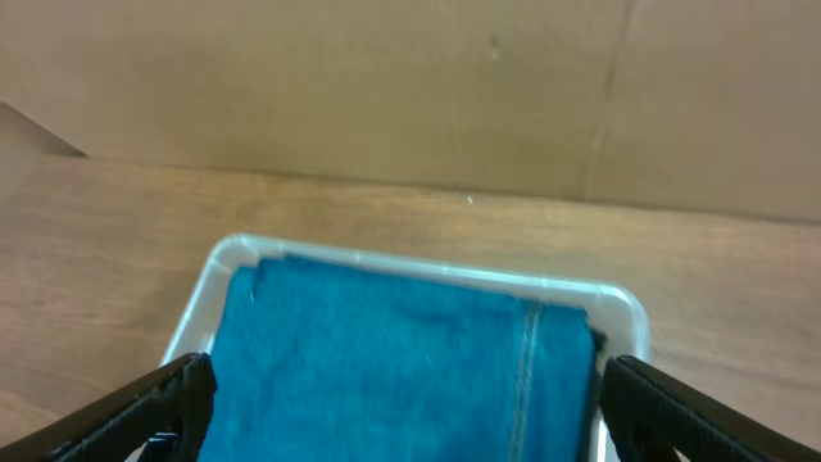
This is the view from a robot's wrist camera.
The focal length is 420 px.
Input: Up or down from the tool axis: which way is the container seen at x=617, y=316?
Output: down
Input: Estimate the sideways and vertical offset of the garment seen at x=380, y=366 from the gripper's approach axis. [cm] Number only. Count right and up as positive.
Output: [-2.3, -16.8]
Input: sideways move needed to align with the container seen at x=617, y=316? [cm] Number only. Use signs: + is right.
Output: 15.6
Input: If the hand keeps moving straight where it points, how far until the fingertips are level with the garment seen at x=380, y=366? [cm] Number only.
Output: 18.6
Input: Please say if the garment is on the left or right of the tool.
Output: left
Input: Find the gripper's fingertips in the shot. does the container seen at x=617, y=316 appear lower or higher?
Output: higher
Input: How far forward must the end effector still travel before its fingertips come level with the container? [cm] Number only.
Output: 18.4
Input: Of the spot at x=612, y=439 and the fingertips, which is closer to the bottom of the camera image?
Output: the spot at x=612, y=439
